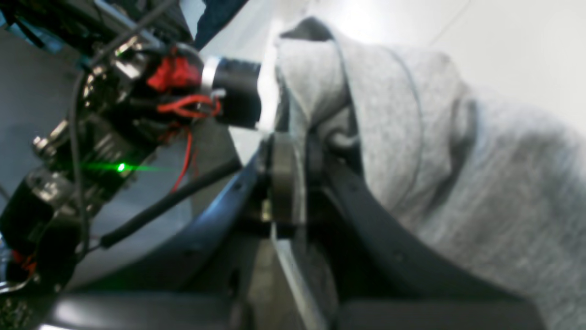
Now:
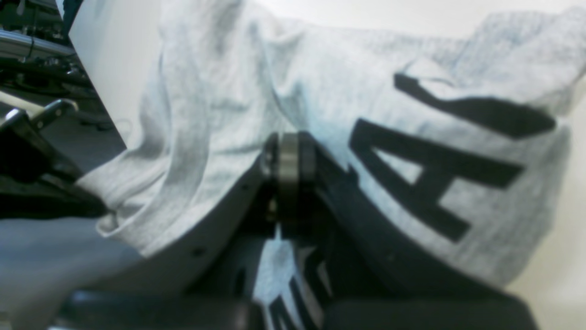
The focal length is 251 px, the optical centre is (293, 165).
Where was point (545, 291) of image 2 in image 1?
out of view
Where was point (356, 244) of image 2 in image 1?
on the gripper
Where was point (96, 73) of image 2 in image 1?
hidden
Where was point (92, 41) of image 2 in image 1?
hidden
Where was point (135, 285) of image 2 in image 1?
on the gripper
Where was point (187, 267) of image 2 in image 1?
on the gripper
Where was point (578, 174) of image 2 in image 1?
out of view
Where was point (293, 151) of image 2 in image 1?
moved
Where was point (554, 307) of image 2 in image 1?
out of view
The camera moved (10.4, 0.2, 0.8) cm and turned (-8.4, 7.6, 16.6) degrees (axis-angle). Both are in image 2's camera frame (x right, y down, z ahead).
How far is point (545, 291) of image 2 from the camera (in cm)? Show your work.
Same point in image 1: out of view, so can't triangulate
Depth by eye ≈ 8.6 cm
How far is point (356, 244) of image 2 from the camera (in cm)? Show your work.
Same point in image 1: it moves with the camera, so can't triangulate
Depth by eye ≈ 6.2 cm
